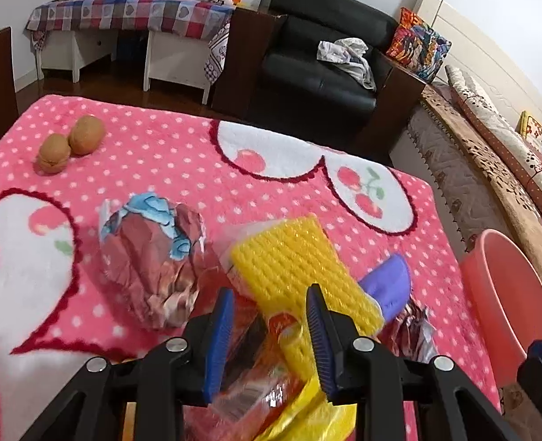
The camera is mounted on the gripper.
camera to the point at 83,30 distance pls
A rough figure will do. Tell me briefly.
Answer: In this image, the depth of the point at 83,30 is roughly 39 in.
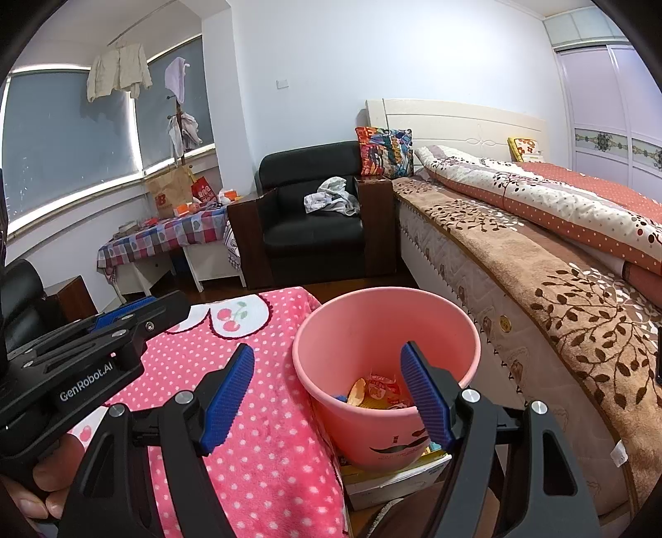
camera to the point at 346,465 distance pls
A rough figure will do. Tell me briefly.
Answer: In this image, the depth of the point at 346,465 is roughly 14 in.
